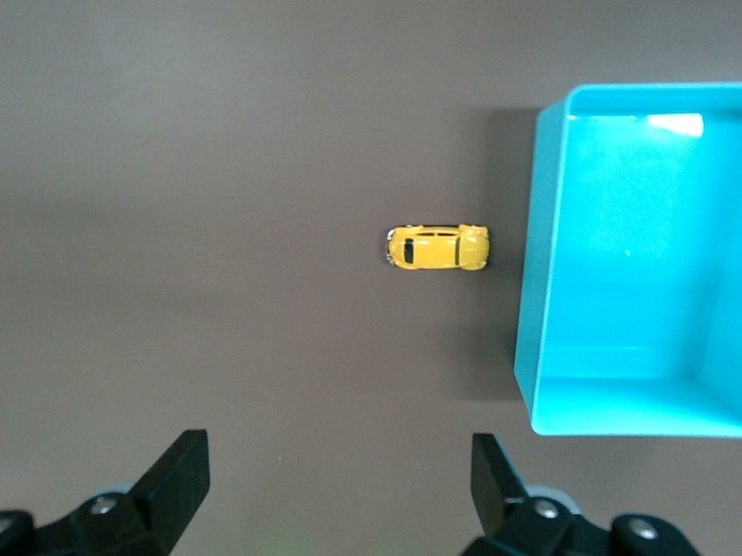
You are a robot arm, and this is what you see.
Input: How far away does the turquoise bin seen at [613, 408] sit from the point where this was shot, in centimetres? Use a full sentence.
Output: The estimated depth of the turquoise bin seen at [613, 408] from the camera is 46.8 centimetres.
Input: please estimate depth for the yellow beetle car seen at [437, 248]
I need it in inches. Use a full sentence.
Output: Seen from the camera, the yellow beetle car seen at [437, 248] lies at a depth of 18.1 inches.
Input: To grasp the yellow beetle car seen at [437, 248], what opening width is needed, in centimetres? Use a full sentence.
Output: The physical width of the yellow beetle car seen at [437, 248] comes out to 4.6 centimetres.
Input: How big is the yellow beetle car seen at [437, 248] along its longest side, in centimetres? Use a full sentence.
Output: The longest side of the yellow beetle car seen at [437, 248] is approximately 10.8 centimetres.
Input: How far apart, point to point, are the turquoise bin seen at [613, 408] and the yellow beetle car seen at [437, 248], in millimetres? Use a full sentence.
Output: The vector from the turquoise bin seen at [613, 408] to the yellow beetle car seen at [437, 248] has a length of 252 millimetres.
